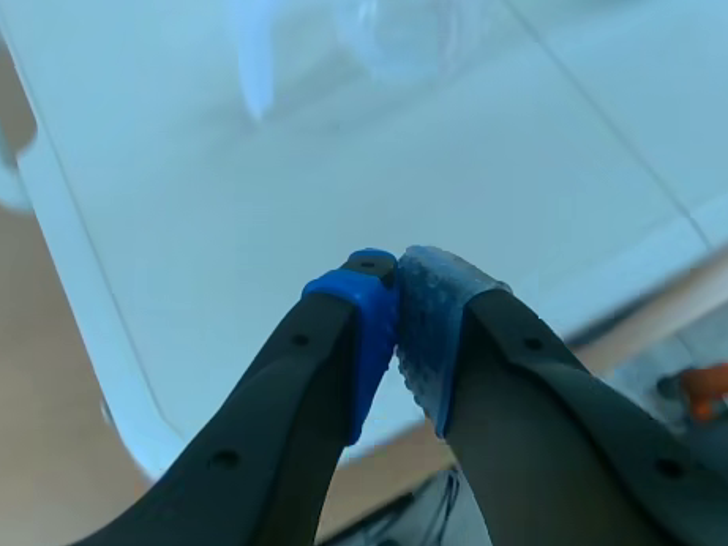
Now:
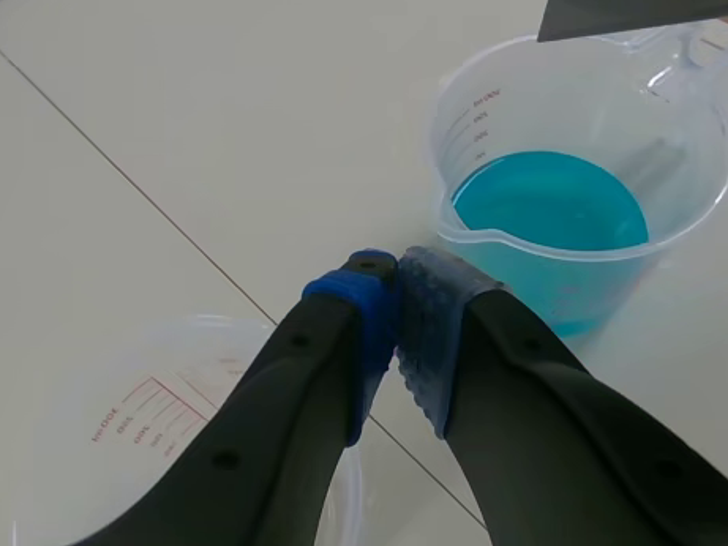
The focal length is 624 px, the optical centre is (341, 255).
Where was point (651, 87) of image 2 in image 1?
out of view
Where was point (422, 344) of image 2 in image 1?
on the gripper
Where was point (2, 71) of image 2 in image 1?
out of view
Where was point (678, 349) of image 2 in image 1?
out of view
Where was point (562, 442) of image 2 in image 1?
on the gripper
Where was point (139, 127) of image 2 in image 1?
out of view
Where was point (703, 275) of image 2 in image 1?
out of view
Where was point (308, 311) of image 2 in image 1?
on the gripper
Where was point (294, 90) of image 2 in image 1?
out of view
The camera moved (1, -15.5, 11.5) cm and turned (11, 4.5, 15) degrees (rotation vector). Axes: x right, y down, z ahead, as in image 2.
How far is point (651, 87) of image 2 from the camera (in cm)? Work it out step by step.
Same point in image 1: out of view, so can't triangulate
Depth by eye ≈ 22.3 cm
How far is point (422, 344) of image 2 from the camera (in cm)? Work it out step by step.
Same point in image 1: it moves with the camera, so can't triangulate
Depth by eye ≈ 11.9 cm
